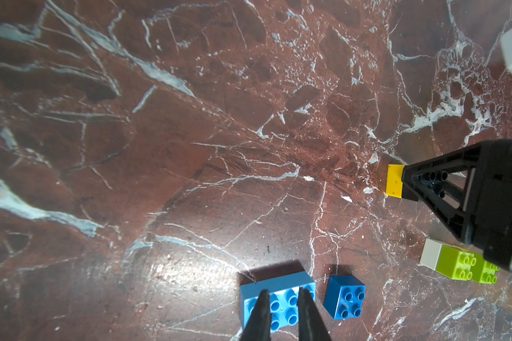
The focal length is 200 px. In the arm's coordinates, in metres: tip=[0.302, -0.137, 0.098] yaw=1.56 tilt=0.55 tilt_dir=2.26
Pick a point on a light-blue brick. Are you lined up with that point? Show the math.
Light-blue brick: pixel (277, 283)
Going straight down, the gripper lands at: (241, 235)
Offset right in the image ~ 0.027 m
Offset up in the image ~ -0.042 m
Image right, in the arm's axes = (cos(yaw), sin(yaw)) = (cos(1.56), sin(1.56)) = (0.011, 1.000)
Image up, in the arm's axes = (-sin(yaw), cos(yaw)) = (-1.000, 0.011)
Move = offset right * image right + offset up * image up = 0.027 * (0.011, 1.000) + (-0.042) * (-1.000, 0.011) = (0.042, 0.027) m
Goal = tip + move = (0.302, -0.137) + (0.042, 0.027) = (0.344, -0.110) m
Distance to move = sqrt(0.042**2 + 0.027**2) = 0.050 m
Lined up (within 0.02 m)? 0.050 >= 0.02, so no
